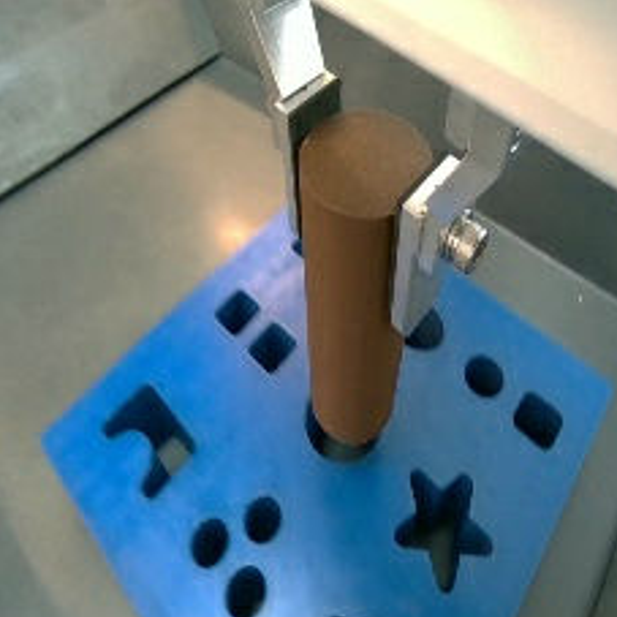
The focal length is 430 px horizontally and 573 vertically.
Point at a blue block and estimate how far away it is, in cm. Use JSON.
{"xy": [248, 563], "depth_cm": 19.8}
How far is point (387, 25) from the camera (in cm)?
8.8
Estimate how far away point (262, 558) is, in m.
0.199
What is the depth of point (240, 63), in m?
0.512
